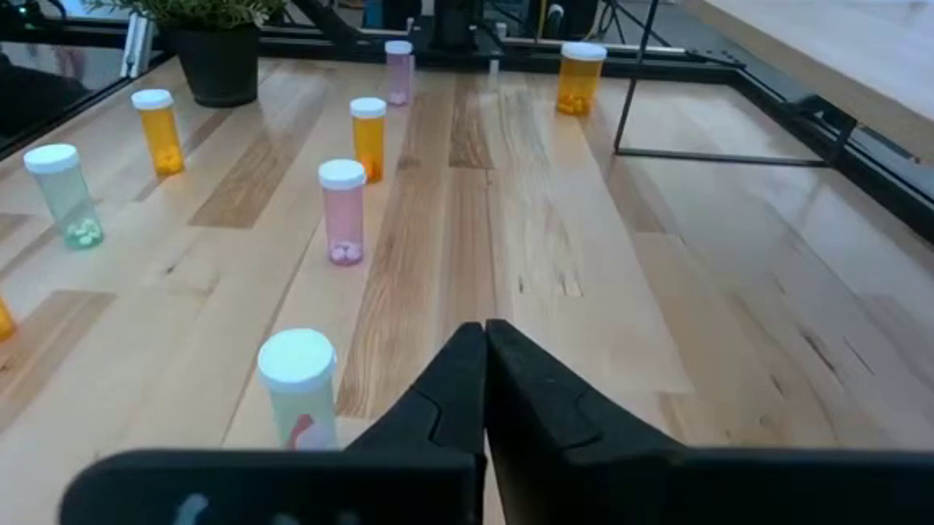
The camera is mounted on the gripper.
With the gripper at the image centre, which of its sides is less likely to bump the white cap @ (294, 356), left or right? right
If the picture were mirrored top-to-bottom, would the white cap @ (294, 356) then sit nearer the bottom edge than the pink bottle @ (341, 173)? no
